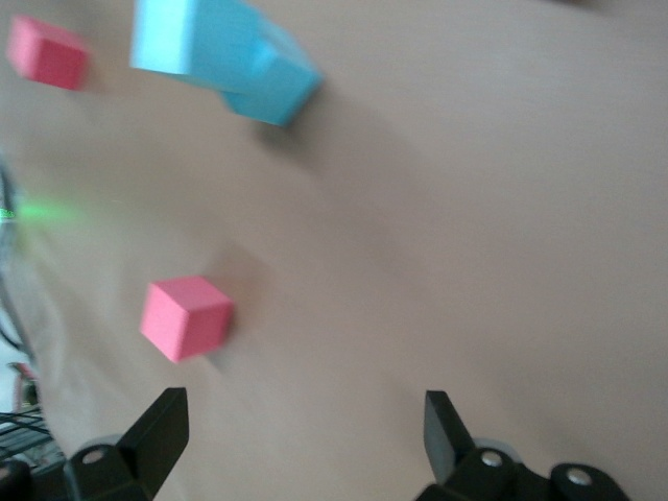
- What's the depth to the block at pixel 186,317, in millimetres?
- It's about 378 millimetres away.
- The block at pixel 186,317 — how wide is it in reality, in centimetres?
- About 8.4 centimetres, judging by the image.
